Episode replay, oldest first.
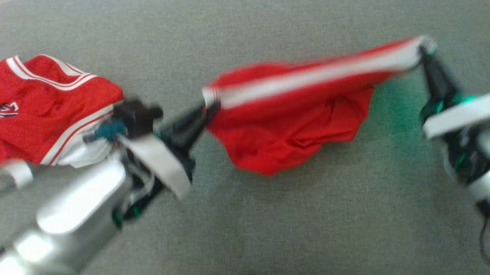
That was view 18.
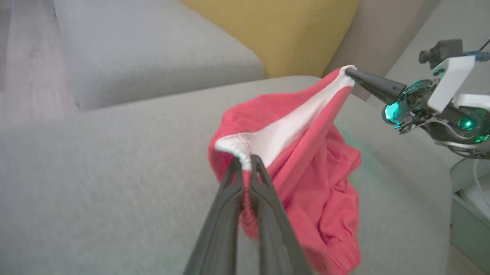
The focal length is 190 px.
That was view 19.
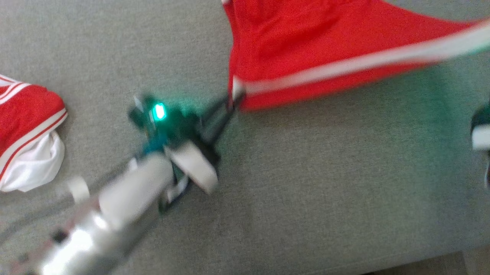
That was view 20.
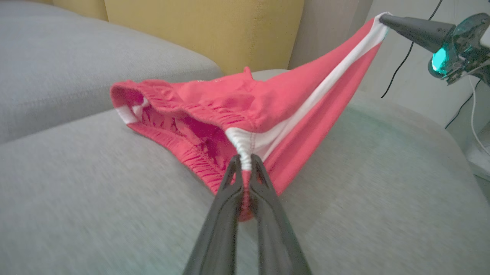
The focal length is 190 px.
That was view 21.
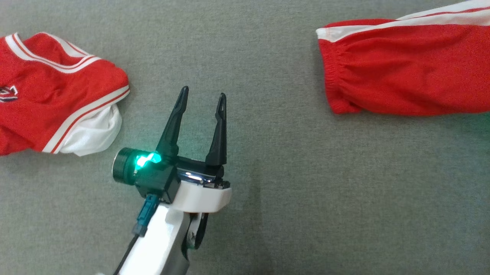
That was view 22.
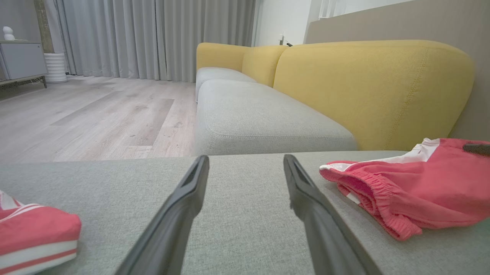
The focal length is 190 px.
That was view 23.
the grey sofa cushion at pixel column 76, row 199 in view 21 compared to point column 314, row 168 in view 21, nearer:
The grey sofa cushion at pixel column 76, row 199 in view 21.
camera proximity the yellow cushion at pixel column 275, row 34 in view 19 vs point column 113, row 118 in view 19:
Point column 113, row 118 in view 19.
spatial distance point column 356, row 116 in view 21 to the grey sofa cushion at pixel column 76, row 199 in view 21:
384 mm.
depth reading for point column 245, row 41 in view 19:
748 mm.
